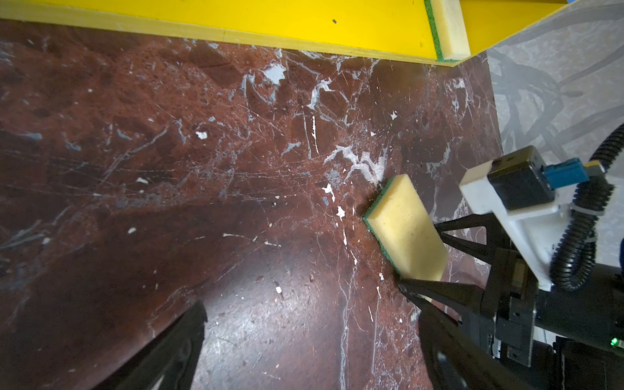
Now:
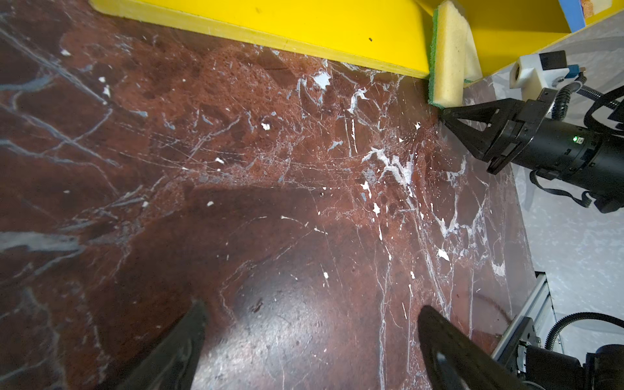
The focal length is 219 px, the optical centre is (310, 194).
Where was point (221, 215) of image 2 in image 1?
[146, 241]
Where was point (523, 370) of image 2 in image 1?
[497, 355]
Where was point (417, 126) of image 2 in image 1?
[393, 116]
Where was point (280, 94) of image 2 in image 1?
[221, 95]
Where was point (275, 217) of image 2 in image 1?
[215, 235]
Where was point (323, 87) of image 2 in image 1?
[276, 82]
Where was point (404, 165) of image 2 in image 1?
[375, 161]
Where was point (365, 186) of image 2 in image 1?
[327, 189]
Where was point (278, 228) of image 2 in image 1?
[219, 247]
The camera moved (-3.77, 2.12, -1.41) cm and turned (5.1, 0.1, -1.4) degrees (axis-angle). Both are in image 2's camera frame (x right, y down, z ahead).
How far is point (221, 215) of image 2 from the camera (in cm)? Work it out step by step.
Same point in image 1: (146, 241)
Lens distortion: small
Without the rotation = (146, 241) rotated by (-5.1, -0.1, 1.4) degrees = (140, 258)
Disparity in x = 140 − 221 = -81 px
Pixels from centre = 140 − 310 = -170 px
Depth = (focal length × move right − pixels from centre × move ahead) / disparity = (219 × (-3.77) − (-170) × (-1.41)) / (-81) = (-825.63 − 239.7) / (-81) = -1065.33 / (-81) = 13.2 cm
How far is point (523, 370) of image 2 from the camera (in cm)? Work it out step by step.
Same point in image 1: (497, 355)
Lens distortion: small, but non-square pixels can throw off triangulation
Depth by eye ≈ 33.1 cm
